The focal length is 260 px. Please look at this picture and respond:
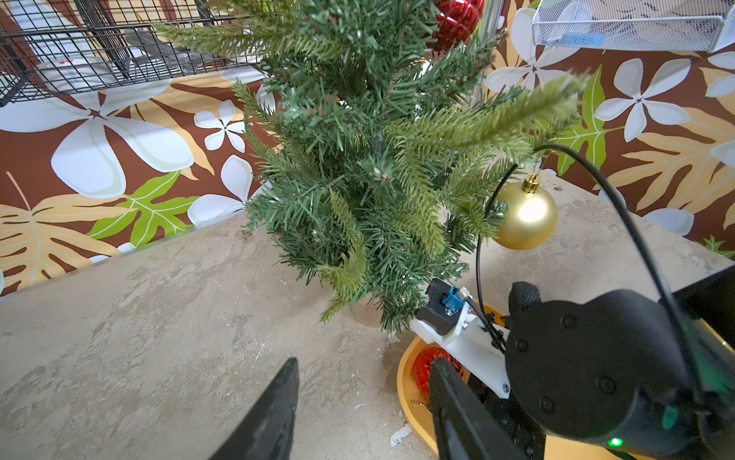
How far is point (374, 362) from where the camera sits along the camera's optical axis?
1.116ft

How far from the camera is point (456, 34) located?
18.4cm

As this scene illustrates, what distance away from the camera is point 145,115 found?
0.427 metres

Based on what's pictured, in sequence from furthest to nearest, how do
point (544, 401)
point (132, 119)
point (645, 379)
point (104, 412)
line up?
point (132, 119), point (104, 412), point (544, 401), point (645, 379)

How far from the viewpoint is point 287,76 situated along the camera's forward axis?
176 mm

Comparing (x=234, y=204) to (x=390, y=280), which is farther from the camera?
(x=234, y=204)

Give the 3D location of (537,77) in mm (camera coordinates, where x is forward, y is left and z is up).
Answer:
(660, -440, 360)

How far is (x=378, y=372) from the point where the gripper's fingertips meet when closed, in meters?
0.266

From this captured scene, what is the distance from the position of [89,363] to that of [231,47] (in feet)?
1.448

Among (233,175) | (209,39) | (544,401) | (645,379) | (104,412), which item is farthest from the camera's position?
(233,175)

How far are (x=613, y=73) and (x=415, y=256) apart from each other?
2.199ft

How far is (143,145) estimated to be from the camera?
0.445 m

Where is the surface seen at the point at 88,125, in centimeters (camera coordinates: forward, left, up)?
(39.6, 42.8, 14.8)

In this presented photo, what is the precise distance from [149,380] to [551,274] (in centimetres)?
60.7

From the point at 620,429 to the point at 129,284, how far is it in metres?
0.601

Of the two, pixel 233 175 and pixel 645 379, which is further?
pixel 233 175

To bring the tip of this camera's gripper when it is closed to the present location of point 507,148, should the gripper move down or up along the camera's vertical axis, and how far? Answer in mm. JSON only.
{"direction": "up", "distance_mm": 84}

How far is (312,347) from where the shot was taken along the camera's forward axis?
35.4 centimetres

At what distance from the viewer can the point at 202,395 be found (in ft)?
1.036

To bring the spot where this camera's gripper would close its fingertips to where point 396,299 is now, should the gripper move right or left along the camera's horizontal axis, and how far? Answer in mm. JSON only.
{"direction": "right", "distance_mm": 23}

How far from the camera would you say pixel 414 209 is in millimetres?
162

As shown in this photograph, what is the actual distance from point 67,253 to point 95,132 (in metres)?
0.227

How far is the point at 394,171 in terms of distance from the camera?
160 mm

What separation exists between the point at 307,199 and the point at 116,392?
36.6 cm

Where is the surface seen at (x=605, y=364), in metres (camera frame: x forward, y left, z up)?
(0.111, -0.104, -0.056)

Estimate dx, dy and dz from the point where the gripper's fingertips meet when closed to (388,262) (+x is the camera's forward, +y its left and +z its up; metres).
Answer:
(0.095, -0.016, 0.027)

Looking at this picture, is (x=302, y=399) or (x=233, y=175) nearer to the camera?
(x=302, y=399)
